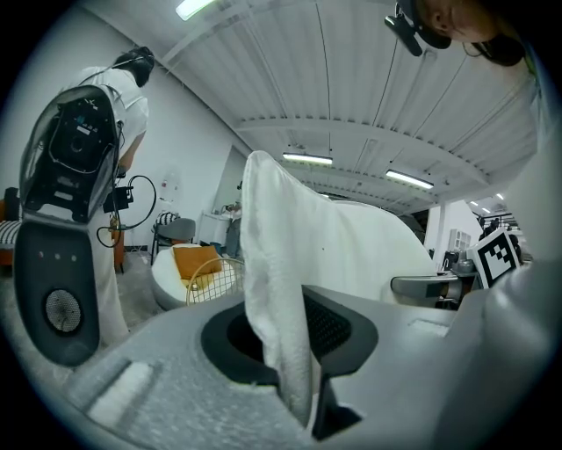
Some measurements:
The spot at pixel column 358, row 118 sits 1.6 m from the camera.
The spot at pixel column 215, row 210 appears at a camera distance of 2.8 m.
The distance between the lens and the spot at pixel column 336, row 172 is 3.5 m.
